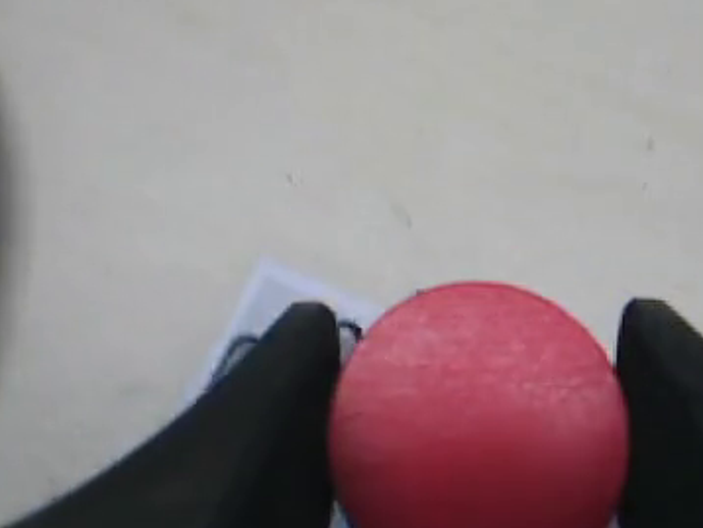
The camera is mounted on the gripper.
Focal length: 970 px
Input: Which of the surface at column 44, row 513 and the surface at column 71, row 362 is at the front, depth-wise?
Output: The surface at column 44, row 513 is in front.
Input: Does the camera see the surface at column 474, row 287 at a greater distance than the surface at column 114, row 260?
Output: no
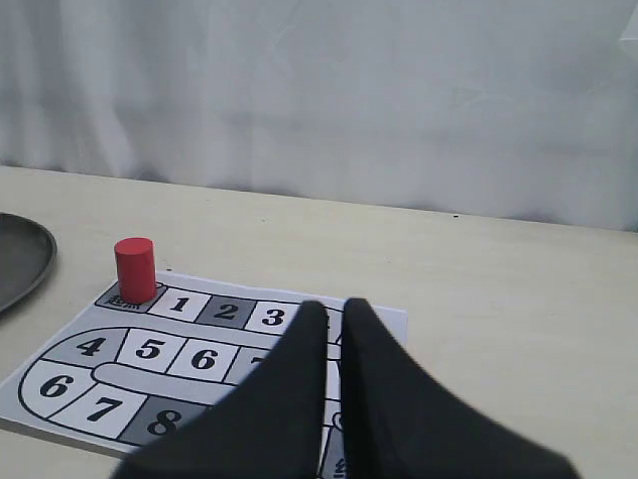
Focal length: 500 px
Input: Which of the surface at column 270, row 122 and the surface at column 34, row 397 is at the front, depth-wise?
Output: The surface at column 34, row 397 is in front.
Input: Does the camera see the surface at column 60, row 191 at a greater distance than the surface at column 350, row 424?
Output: yes
